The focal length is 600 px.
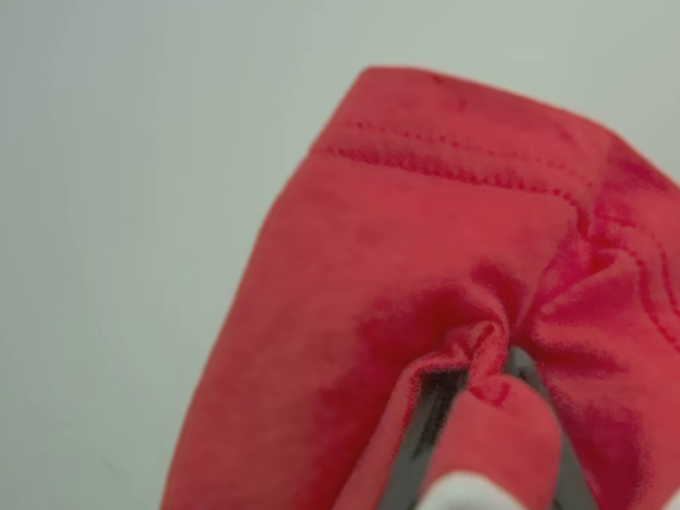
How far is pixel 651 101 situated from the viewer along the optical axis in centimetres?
78.0

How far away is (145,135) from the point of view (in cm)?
57.1

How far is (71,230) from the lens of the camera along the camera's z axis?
0.563 m

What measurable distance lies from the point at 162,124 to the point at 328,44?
175mm

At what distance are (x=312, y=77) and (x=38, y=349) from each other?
0.352 meters

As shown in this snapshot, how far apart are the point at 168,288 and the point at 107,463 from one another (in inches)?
7.14

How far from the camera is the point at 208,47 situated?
57.8cm

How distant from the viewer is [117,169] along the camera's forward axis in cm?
56.8

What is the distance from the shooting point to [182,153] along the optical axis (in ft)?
1.920

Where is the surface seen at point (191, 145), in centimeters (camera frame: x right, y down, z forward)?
(-13.0, -9.8, 58.7)

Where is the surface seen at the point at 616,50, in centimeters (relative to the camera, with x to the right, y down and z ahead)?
(35.9, -27.2, 74.4)

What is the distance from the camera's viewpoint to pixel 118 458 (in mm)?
609

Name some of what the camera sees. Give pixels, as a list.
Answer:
- bunched cloth [468, 256]

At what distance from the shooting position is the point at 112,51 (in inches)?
21.72

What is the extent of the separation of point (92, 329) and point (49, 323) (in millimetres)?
34

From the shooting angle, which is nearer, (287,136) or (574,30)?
(287,136)

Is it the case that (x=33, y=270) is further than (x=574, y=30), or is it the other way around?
(x=574, y=30)

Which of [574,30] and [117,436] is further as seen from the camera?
[574,30]
